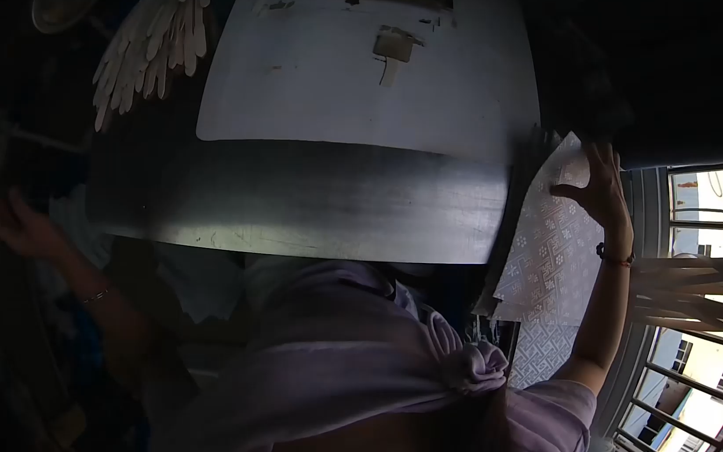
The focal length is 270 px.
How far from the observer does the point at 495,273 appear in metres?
0.349

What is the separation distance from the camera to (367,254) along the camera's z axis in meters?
0.336

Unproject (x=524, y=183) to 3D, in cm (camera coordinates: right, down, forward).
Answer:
(24.0, -6.4, 34.7)

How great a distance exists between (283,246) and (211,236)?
0.336 feet

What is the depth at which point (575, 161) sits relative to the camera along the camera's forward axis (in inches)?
11.51

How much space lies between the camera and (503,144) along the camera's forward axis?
1.130ft

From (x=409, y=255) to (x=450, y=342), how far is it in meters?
0.135

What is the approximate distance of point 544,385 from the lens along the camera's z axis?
8.68 inches

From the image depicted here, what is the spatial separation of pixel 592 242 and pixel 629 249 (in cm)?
14.5

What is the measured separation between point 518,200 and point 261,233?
35.6 cm

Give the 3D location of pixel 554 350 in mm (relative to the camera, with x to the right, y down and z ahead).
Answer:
(401, 268, 418)

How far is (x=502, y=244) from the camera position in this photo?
0.345 m

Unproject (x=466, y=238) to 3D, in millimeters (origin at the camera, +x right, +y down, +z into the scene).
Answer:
(143, 17, 350)

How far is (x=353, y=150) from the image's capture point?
1.059 feet

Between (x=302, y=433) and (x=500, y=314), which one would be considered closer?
(x=302, y=433)

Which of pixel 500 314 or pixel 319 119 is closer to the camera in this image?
pixel 319 119

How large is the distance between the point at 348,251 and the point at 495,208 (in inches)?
8.45

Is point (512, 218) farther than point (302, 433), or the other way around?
point (512, 218)

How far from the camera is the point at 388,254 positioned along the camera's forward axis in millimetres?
339

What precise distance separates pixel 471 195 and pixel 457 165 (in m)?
0.046

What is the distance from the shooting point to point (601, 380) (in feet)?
0.714
